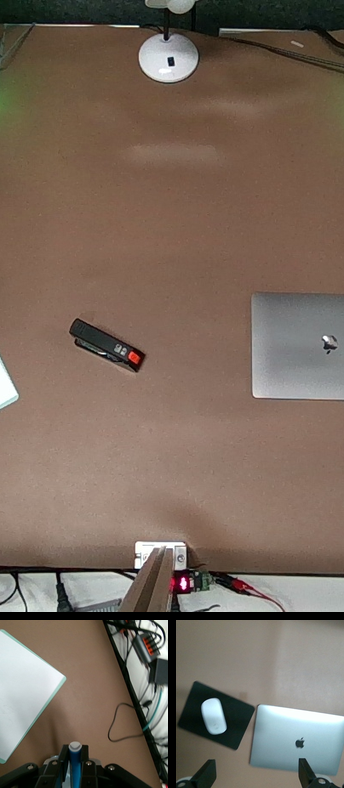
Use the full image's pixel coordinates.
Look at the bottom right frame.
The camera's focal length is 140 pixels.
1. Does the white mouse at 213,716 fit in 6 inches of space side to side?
yes
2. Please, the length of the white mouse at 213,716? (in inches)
roughly 4.4 inches
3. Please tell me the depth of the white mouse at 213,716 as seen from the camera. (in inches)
roughly 16.8 inches
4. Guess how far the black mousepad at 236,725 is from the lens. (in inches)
roughly 17.9 inches
